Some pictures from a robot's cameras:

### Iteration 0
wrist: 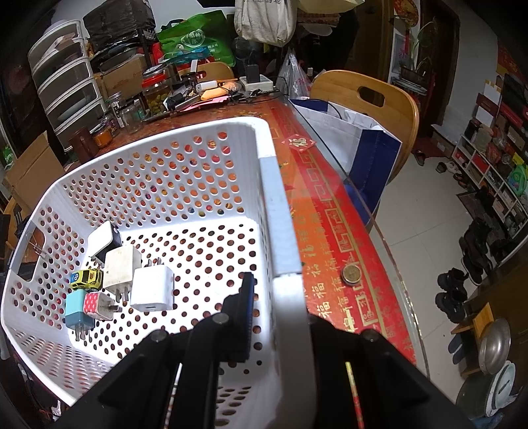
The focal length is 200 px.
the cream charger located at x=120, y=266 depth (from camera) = 17.8 cm
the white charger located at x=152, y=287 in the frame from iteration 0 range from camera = 16.5 cm

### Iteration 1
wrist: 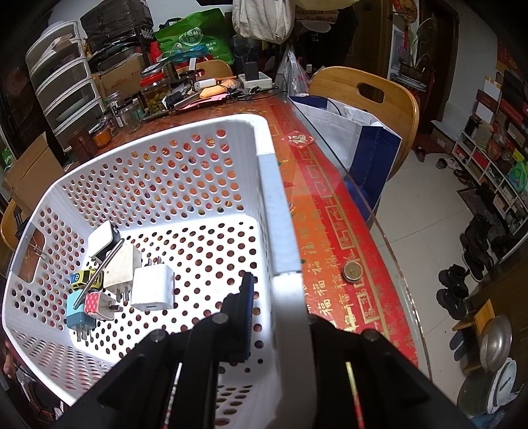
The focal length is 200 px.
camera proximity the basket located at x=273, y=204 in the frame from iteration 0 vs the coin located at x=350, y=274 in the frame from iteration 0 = the basket
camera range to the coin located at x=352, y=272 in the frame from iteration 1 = 18.9 cm
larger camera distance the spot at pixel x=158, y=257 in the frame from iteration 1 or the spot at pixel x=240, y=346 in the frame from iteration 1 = the spot at pixel x=158, y=257 in the frame from iteration 1
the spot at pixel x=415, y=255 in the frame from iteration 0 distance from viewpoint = 94.3 cm
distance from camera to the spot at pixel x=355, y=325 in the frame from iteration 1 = 15.9 cm
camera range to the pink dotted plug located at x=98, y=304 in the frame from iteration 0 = 14.9 cm
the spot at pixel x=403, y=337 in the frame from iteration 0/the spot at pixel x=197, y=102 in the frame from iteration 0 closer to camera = the spot at pixel x=403, y=337 in the frame from iteration 0
